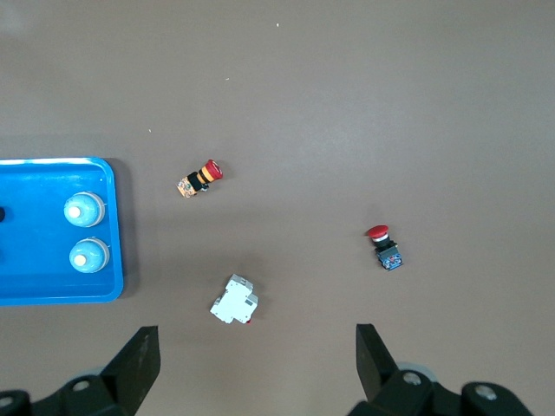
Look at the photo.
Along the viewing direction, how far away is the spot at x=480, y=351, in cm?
64.9 centimeters.

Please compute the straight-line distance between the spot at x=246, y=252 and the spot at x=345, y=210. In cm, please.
19.9 centimeters.

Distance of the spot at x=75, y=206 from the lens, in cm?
57.5 centimeters.

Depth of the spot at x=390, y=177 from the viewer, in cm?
60.9 centimeters.

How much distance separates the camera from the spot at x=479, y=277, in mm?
631 millimeters.

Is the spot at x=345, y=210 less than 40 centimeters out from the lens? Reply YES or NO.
NO.

